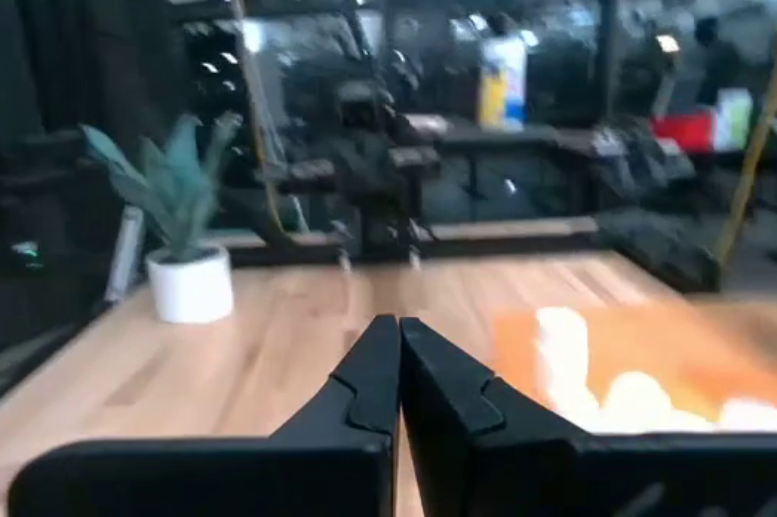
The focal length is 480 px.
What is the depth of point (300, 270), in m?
0.747
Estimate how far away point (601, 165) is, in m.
2.543
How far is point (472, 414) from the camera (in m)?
0.063
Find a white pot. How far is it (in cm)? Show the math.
Position in the image: (193, 295)
Opposite edges: (152, 289), (230, 281)
Size in pixels = √((230 - 152)² + (289 - 281)²) = 78 px
Actual size ≈ 9.3 cm
Distance from the camera = focal length × actual size / size in pixels = 480 × 9.3 / 78 = 57.2 cm
